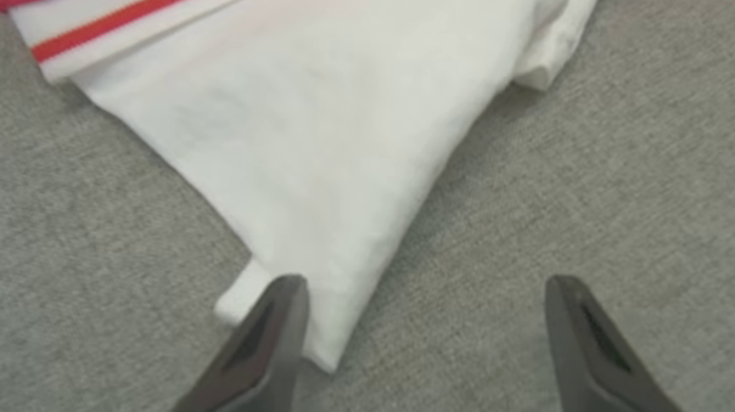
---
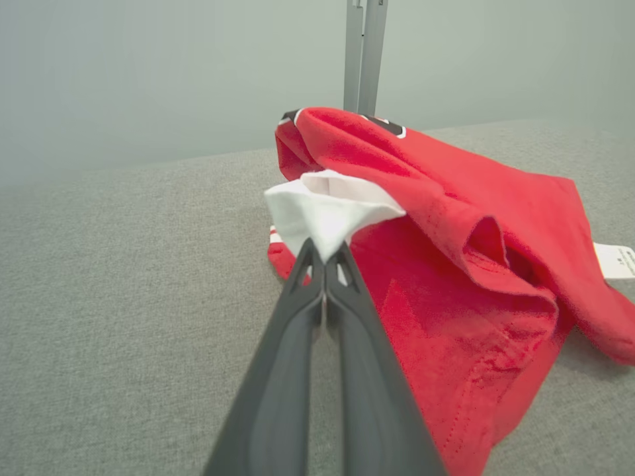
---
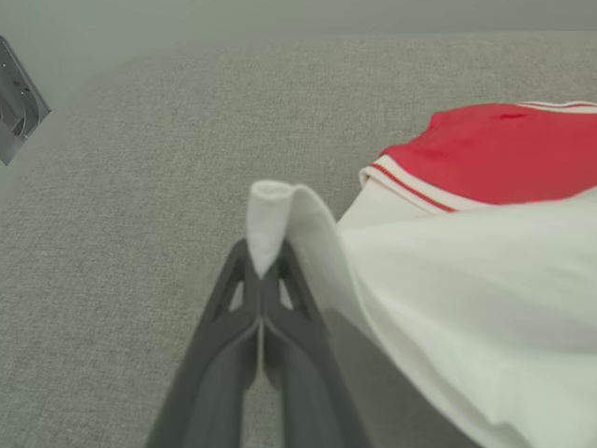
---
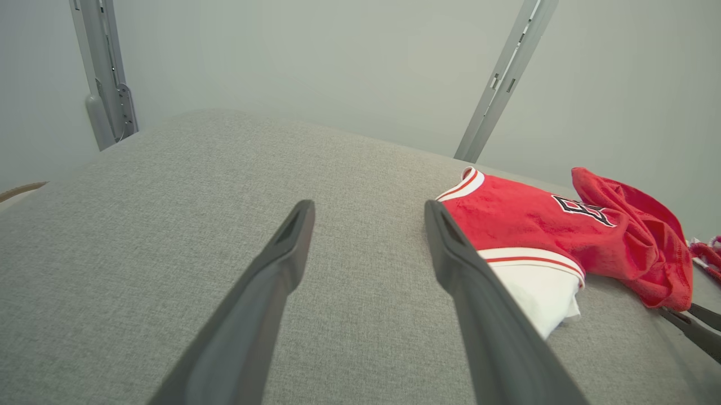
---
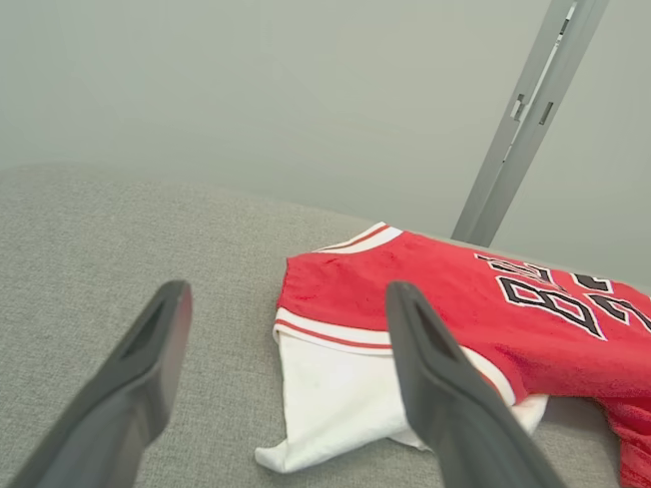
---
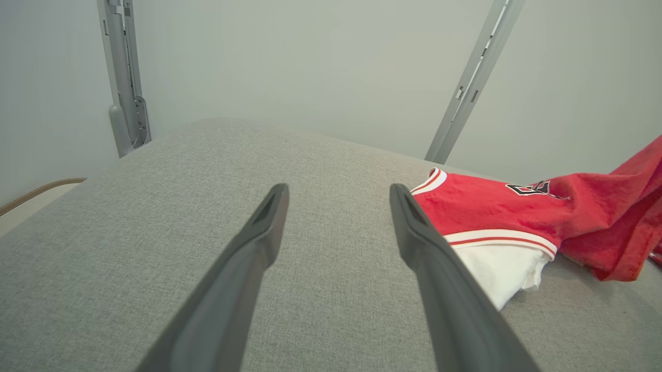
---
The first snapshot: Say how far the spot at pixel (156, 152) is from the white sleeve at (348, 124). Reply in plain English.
Just about 4.7 cm.
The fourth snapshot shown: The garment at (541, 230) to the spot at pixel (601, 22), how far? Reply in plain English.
Best guess: 70.4 cm.
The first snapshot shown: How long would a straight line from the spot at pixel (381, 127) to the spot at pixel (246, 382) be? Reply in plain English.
Roughly 5.2 cm.
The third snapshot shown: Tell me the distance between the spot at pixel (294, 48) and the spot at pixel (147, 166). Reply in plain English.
14.0 cm or so.
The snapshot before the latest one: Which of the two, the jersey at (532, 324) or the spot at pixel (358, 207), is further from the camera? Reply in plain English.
The spot at pixel (358, 207) is more distant.
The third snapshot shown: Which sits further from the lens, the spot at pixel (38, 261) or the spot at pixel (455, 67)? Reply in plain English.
I think the spot at pixel (455, 67).
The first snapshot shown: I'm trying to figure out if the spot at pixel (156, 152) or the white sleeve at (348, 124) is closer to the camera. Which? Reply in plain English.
I'd say the white sleeve at (348, 124).
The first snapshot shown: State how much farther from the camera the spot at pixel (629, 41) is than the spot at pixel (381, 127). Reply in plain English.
It's 3.8 cm farther away.
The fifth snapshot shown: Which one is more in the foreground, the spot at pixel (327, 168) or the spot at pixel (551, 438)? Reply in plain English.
The spot at pixel (551, 438) is nearer the lens.
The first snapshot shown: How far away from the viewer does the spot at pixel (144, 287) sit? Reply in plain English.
Close to 11.7 cm.
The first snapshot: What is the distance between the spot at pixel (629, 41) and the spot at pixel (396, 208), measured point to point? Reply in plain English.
Roughly 8.4 cm in a straight line.
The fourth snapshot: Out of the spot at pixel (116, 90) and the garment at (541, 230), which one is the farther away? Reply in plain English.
The spot at pixel (116, 90) lies farther out.
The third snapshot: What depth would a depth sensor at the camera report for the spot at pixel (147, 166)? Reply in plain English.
About 25.4 cm from the camera.
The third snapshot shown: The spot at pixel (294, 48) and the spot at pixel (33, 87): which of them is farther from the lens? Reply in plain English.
The spot at pixel (33, 87) is further.
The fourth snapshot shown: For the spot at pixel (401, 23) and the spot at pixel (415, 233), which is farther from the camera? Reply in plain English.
The spot at pixel (401, 23), I'd say.
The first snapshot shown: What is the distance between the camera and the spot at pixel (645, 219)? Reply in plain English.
It's 12.5 cm away.
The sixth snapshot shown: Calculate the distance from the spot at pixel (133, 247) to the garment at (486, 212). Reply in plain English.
Approximately 35.9 cm.
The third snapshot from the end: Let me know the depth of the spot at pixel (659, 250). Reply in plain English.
29.1 cm or so.
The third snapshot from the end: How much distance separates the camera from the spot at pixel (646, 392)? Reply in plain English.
20.5 cm from the camera.
